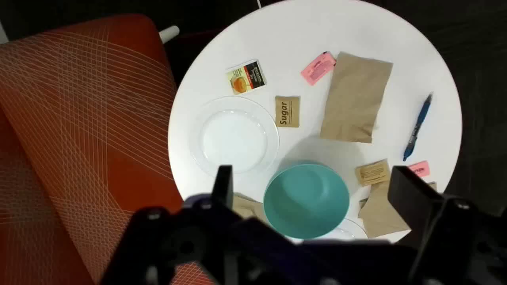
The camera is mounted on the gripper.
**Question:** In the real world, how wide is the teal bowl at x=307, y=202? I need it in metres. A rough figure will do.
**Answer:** It's about 0.17 m across.

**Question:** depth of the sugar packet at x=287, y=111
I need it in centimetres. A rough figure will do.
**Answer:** Maybe 57 cm.

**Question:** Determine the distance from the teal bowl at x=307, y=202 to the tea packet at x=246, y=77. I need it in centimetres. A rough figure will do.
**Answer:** It comes to 30 cm.

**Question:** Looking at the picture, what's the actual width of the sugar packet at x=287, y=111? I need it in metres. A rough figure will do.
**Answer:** 0.05 m or so.

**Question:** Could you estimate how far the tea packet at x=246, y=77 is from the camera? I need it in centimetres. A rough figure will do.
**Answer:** That's 55 cm.

